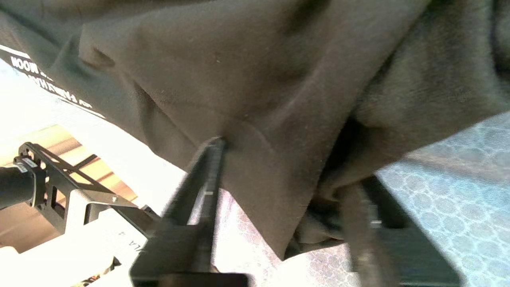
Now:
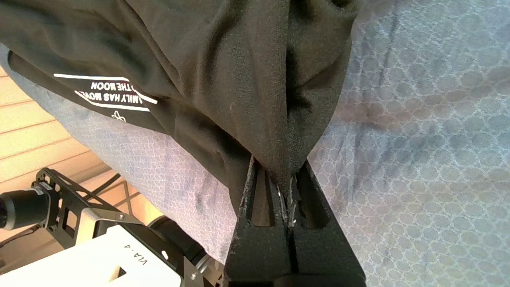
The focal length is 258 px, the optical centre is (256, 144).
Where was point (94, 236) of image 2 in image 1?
[86, 220]
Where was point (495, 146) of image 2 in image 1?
out of view
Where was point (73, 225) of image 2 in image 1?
[63, 204]
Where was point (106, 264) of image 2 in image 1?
[101, 252]
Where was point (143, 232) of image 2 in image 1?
[137, 216]
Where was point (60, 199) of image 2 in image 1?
[47, 177]
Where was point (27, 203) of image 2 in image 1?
[9, 183]
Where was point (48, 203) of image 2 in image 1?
[33, 181]
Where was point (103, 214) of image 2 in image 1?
[94, 197]
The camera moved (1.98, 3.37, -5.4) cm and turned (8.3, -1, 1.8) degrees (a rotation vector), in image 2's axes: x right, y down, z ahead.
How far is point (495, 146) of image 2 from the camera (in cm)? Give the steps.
Same point in image 1: out of view, so can't triangulate
Depth by eye ≈ 10.8 cm
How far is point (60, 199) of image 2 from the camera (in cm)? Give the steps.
Same point in image 1: (47, 177)
Lens distortion: small
Corrected for the turn = (47, 177) rotated by (-8.3, 1, -1.8) degrees = (50, 222)
Shift in y = 222 - 199 = 23 px
Pixels from centre = 222 - 144 = 78 px
Depth = (focal length * move down - pixels from centre * move ahead) / shift = (258 * 3.37 - 78 * (-5.4)) / 23 = (869.46 - (-421.2)) / 23 = 1290.66 / 23 = 56.1 cm
